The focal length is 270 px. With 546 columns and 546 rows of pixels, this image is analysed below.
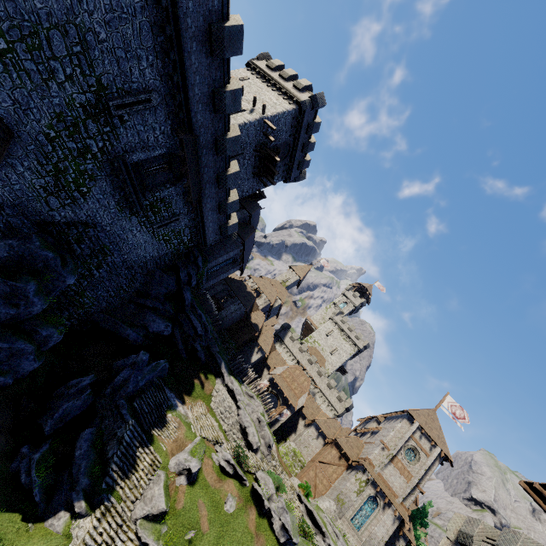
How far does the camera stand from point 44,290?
53.6ft

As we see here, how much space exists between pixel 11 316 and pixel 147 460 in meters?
12.5

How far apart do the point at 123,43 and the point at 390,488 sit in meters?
44.2

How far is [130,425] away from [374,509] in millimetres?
28595

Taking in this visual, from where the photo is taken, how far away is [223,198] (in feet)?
77.8

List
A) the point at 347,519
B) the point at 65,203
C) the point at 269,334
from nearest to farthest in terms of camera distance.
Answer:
the point at 65,203
the point at 347,519
the point at 269,334

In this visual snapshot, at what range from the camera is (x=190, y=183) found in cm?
1930

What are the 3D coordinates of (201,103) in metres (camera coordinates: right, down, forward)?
(-4.27, -10.16, 16.38)

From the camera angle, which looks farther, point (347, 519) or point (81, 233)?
point (347, 519)

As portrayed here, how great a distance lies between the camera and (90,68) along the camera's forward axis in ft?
40.7

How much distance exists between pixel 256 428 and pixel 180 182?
27.0 metres

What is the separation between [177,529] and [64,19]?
27205mm

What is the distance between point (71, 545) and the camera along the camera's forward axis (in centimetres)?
1304

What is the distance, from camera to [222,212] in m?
24.5

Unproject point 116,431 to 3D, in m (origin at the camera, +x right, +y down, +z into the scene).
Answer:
(-10.43, 10.54, 18.19)

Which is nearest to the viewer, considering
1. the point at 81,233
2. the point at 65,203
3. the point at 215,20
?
the point at 215,20

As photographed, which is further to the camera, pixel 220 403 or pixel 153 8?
pixel 220 403

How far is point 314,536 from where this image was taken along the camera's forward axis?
26.9m

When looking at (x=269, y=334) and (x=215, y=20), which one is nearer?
(x=215, y=20)

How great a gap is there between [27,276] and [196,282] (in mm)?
17136

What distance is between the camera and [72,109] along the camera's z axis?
13.1 metres

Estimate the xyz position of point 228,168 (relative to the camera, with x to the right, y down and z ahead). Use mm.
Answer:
(-3545, -8272, 21609)

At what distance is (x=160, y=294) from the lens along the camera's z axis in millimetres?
26734
